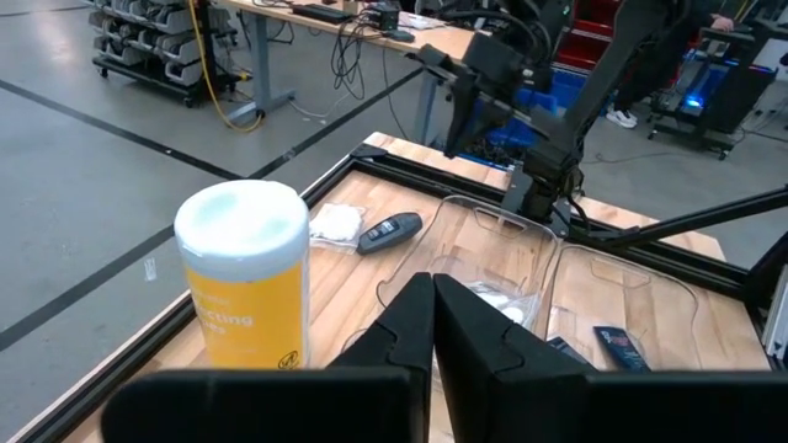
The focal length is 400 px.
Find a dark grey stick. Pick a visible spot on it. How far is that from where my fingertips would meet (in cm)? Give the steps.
Where the fingertips would meet: at (434, 294), depth ≈ 11.0 cm
Dark grey stick: at (389, 230), depth ≈ 62.6 cm
Ahead = object depth − fingertip depth = 62.6 − 11.0 = 51.6 cm
Right of the fingertips ≈ -2.2 cm
Down from the fingertips ≈ -1.0 cm
Total distance = √(ahead² + right² + down²) = √(51.6² + (-2.2)² + (-1.0)²) = 51.7 cm
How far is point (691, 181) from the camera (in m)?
2.968
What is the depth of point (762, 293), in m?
0.636
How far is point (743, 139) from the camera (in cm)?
376.5
